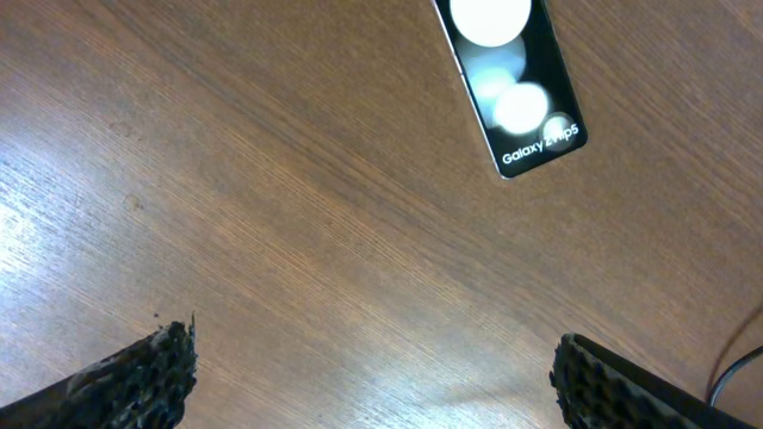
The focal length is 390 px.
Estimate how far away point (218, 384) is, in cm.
30.0
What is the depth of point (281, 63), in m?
0.27
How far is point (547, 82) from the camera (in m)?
0.27
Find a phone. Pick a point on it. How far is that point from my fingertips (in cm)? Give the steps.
Where the fingertips would meet: at (378, 352), depth ≈ 9.5 cm
Phone: at (498, 30), depth ≈ 26.5 cm
Forward = object depth − fingertip depth = 26.5 − 9.5 = 17.0 cm
Right of the fingertips ≈ 8.2 cm
Down from the fingertips ≈ -16.1 cm
Distance = √(forward² + right² + down²) = √(17.0² + 8.2² + (-16.1)²) = 24.8 cm
